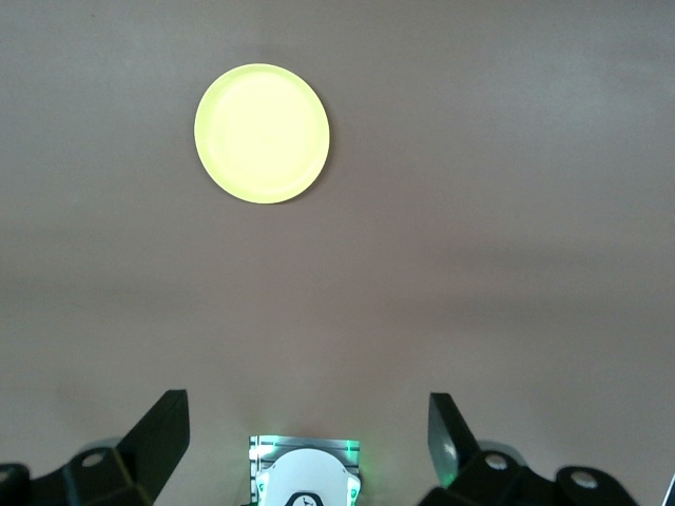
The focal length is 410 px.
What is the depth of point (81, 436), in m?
0.72
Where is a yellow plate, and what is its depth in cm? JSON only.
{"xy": [261, 121], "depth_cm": 56.9}
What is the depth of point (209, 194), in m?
0.60
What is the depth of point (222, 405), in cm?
69.5
